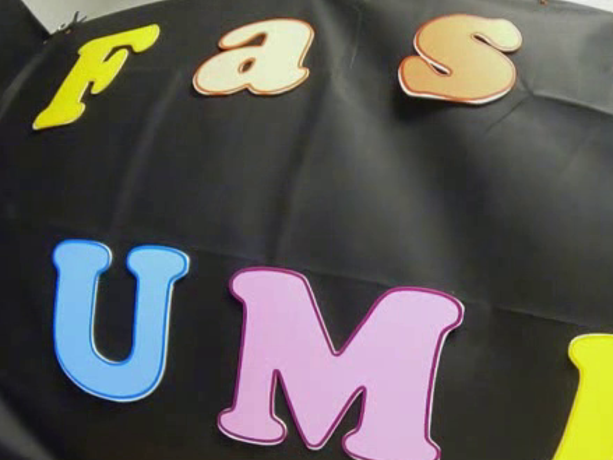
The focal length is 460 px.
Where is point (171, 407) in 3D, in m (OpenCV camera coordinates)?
(-0.243, 0.308, 0.667)

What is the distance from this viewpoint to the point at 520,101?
2.097 feet

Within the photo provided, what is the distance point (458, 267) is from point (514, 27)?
1.806 ft

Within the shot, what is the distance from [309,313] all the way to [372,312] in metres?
0.091

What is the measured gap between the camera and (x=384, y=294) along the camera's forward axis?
0.601 m

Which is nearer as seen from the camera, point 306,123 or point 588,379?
point 588,379

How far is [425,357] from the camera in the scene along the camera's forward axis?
560 mm

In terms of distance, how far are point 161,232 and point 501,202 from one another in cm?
55.1

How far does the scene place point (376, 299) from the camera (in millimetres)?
603

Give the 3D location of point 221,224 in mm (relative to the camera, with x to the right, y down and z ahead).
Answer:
(-139, -14, 720)

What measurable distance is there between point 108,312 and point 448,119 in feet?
2.205

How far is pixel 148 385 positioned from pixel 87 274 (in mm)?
250

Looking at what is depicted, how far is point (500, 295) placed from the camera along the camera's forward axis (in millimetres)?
553

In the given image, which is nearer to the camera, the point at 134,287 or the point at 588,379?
the point at 588,379

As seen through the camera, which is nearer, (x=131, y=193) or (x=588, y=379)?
(x=588, y=379)

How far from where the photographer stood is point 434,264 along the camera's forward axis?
1.945 feet

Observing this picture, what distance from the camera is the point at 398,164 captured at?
657 millimetres

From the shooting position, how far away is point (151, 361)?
0.697 metres

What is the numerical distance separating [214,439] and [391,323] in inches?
14.11

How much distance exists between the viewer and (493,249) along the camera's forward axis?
57.3 centimetres

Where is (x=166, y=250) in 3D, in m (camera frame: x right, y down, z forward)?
(-0.239, 0.029, 0.738)
